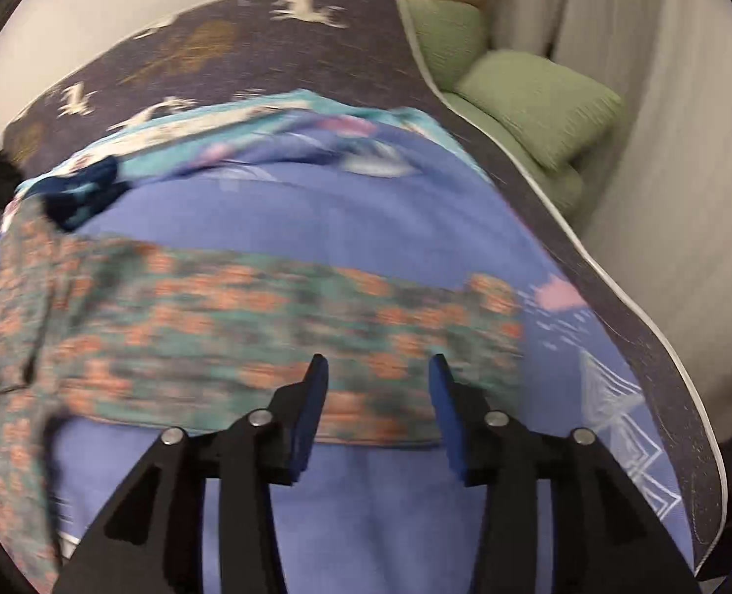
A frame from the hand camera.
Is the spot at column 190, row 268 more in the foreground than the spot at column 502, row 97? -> yep
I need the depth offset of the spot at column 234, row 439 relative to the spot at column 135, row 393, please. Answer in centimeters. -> -6.4 centimetres
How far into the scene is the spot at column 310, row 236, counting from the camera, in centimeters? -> 23.6 centimetres
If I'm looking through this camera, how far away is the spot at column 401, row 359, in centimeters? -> 18.1 centimetres
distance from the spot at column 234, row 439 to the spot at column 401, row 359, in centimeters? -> 12.7 centimetres
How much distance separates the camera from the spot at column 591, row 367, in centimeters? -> 20.3 centimetres
